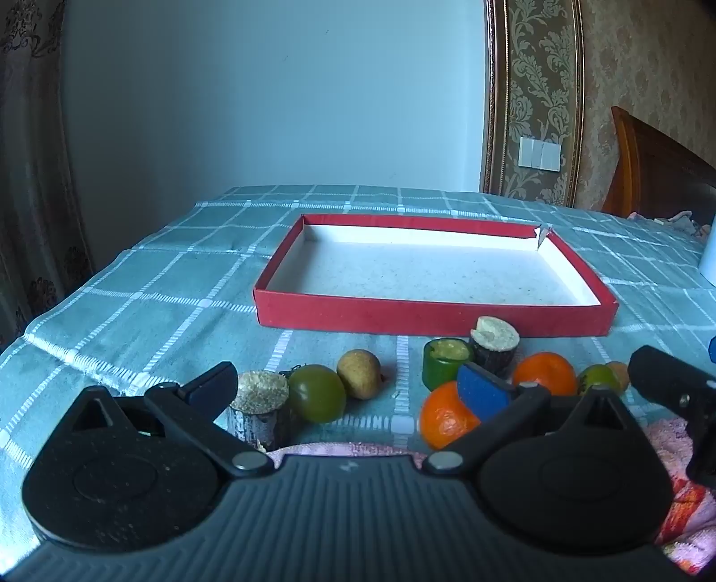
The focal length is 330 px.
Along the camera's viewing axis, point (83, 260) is 82.3 cm out.
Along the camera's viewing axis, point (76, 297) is 29.8 cm out.
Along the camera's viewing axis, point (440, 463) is 6.0 cm out.
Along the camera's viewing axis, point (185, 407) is 7.8 cm out.
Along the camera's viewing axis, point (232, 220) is 50.2 cm out.
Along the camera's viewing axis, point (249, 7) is 63.1 cm out.
